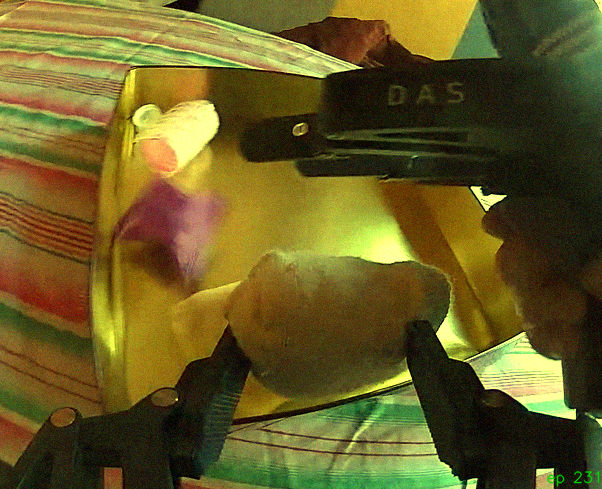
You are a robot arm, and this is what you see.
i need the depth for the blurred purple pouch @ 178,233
roughly 8.4 in

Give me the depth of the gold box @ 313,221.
roughly 10.9 in

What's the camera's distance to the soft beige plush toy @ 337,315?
roughly 4.2 in

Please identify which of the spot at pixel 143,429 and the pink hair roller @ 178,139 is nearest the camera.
the spot at pixel 143,429

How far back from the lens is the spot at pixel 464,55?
roughly 35.5 in

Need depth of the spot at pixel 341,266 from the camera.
roughly 4.4 in

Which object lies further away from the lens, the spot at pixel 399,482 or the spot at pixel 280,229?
the spot at pixel 280,229

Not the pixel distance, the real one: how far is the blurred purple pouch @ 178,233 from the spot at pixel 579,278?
roughly 8.1 in

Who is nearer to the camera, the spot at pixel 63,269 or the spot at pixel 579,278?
the spot at pixel 579,278

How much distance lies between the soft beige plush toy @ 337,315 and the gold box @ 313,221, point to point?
roughly 6.9 in

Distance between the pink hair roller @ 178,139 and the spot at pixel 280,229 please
roughly 3.9 in

